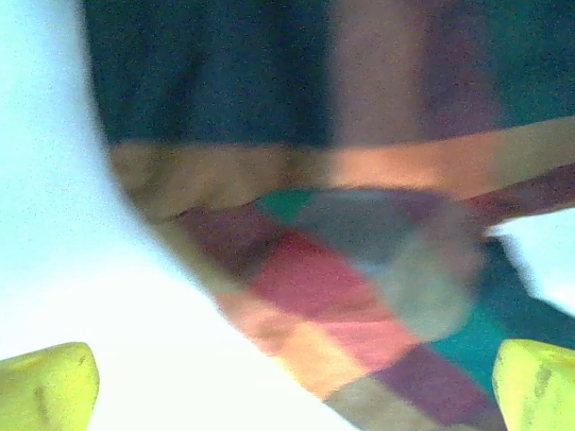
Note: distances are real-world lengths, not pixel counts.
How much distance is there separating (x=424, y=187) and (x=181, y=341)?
13.7cm

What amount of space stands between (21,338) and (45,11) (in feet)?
0.40

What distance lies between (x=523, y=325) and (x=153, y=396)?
20.8 centimetres

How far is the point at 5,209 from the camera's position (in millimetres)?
151

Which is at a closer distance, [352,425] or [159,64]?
[159,64]

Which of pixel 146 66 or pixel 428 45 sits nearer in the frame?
pixel 146 66

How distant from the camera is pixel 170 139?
6.49 inches

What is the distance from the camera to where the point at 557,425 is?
74 millimetres

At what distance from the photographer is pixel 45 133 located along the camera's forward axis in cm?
15.1

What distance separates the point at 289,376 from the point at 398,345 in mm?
60

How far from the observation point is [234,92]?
0.17 metres

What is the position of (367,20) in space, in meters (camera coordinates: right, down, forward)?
(0.037, -0.091, 0.192)

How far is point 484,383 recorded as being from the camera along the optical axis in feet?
0.82

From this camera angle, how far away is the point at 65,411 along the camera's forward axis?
0.08m

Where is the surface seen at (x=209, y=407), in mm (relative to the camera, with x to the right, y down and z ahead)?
(-38, 95, 207)

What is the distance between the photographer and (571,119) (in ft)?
0.86

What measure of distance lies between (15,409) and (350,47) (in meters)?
0.18

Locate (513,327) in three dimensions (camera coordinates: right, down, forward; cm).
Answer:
(13.1, 6.5, 24.2)

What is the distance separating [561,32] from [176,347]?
0.28 meters

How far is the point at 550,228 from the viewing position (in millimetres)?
304

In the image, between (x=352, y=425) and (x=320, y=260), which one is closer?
(x=320, y=260)
